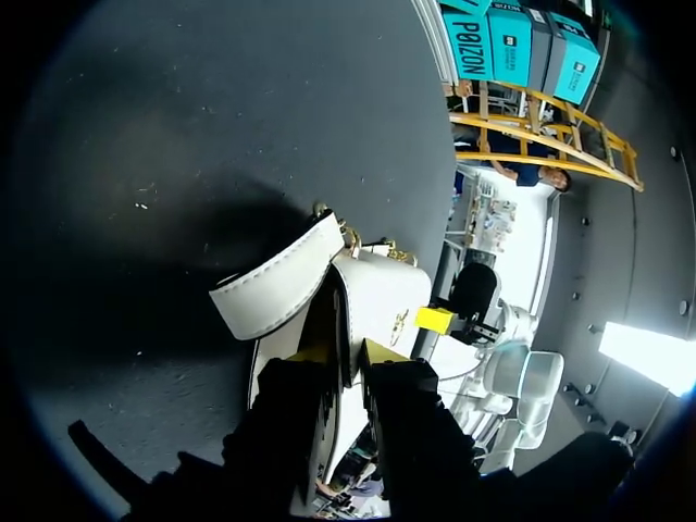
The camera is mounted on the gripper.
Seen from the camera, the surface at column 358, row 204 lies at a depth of 0.183 m.
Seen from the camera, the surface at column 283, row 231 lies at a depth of 0.120 m.
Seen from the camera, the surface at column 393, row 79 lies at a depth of 0.183 m.
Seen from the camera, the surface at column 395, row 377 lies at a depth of 0.076 m.
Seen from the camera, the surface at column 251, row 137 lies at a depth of 0.087 m.
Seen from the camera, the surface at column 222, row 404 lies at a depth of 0.099 m.
